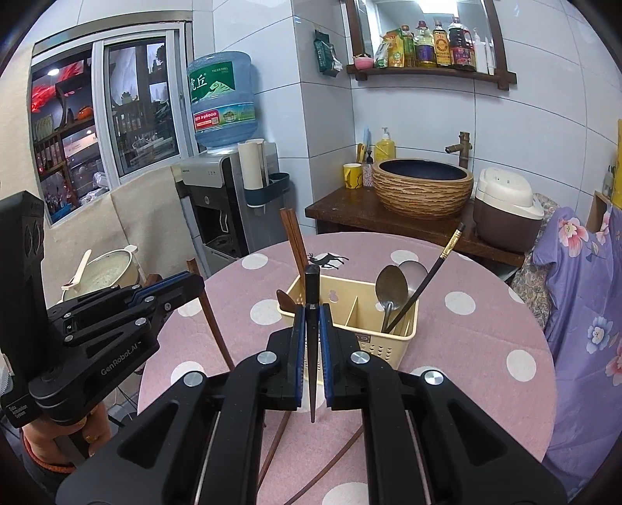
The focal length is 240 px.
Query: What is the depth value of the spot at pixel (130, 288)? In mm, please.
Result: 136
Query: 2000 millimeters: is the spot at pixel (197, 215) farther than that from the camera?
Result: No.
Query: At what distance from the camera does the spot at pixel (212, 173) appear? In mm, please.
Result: 762
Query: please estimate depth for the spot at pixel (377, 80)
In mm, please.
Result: 878
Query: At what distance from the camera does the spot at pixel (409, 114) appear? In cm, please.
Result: 88.5
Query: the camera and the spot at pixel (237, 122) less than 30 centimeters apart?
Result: No.
